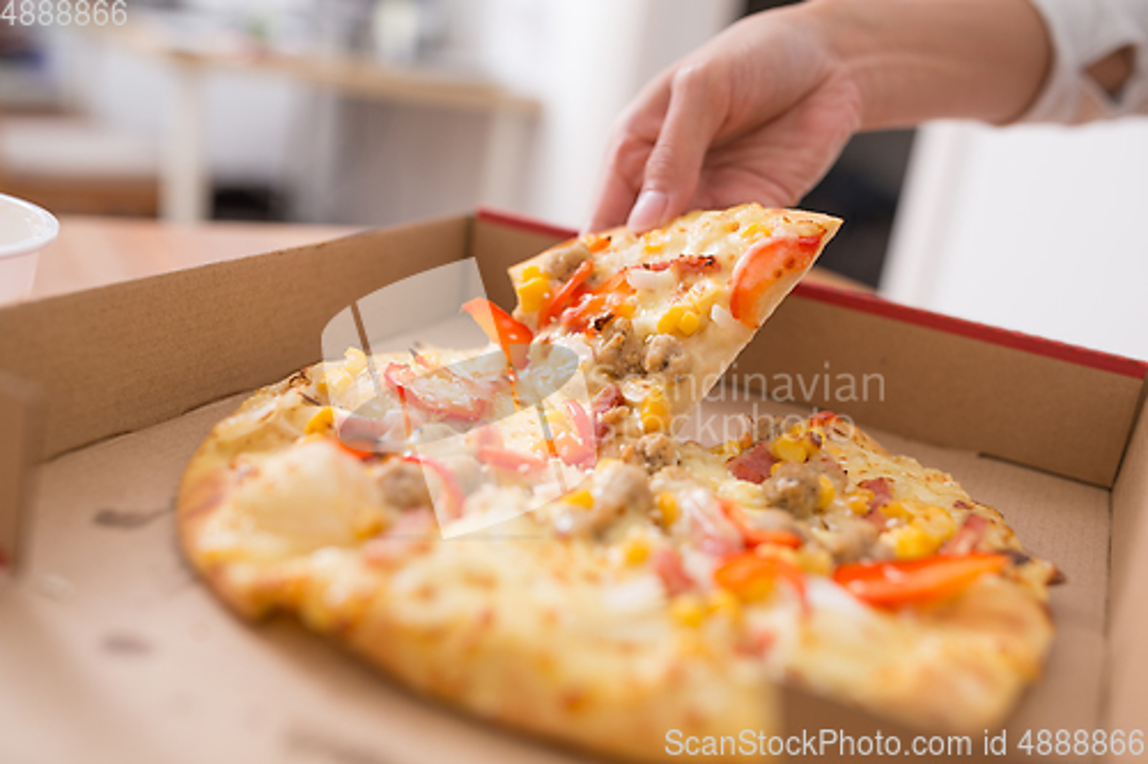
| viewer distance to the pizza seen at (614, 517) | 14.0 inches |
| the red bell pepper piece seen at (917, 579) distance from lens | 13.4 inches |
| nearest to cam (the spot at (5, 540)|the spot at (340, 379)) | The spot at (5, 540) |
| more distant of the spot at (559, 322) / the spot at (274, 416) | The spot at (559, 322) |
